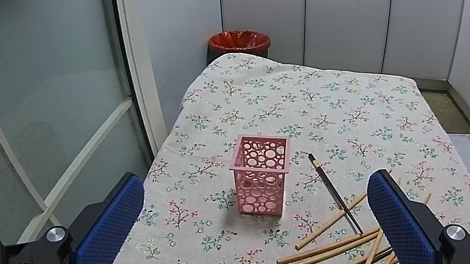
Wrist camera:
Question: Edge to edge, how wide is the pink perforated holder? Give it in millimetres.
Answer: 67

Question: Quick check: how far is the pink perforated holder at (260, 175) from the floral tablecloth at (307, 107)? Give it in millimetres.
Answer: 325

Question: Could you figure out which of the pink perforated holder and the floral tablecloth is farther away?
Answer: floral tablecloth

